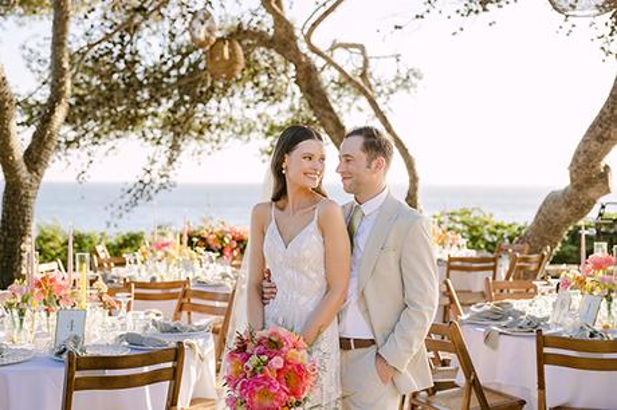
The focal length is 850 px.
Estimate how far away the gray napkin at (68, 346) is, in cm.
398.0
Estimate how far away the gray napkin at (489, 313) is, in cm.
506.2
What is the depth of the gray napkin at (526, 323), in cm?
484.8
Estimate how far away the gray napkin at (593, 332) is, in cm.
456.2
